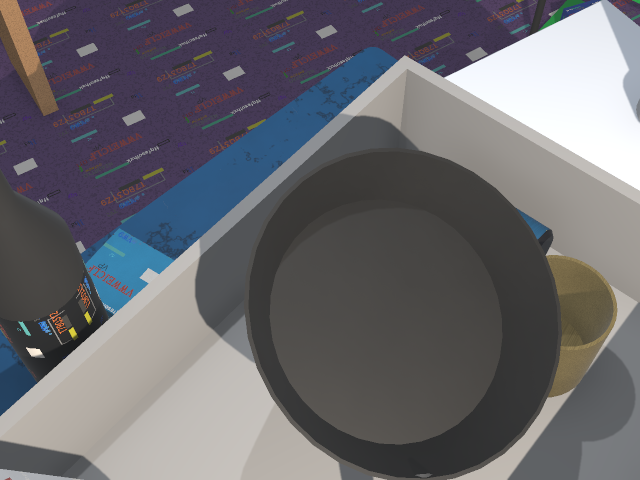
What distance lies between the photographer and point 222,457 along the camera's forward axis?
691 millimetres

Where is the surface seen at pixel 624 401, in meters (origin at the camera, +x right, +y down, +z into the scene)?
(0.258, 0.137, 0.716)

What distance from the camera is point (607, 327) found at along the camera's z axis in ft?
2.18

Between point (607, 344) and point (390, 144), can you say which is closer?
point (607, 344)

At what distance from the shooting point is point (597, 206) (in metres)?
0.72

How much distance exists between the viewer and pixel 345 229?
2.111ft

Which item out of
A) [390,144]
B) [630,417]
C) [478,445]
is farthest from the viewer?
[390,144]

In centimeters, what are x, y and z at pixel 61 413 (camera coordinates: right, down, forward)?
(-19.2, 12.9, 62.7)

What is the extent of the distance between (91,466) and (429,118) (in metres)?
0.43

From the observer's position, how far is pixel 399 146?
0.86 metres

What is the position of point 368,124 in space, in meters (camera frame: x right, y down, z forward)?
(0.044, -0.106, 0.773)

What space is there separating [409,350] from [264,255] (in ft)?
0.44

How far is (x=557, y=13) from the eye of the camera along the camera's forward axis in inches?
85.25

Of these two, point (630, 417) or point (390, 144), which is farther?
point (390, 144)

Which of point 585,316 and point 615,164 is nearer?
point 585,316

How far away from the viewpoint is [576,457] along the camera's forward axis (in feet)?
2.26

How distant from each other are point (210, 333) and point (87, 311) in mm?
145

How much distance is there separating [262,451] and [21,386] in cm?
21.9

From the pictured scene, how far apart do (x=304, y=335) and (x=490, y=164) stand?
27.7 centimetres

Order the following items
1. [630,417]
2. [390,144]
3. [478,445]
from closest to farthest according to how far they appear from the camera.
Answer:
[478,445]
[630,417]
[390,144]

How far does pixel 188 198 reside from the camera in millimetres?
840

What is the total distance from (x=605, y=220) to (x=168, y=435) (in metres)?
0.41

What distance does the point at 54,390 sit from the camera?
1.971 ft
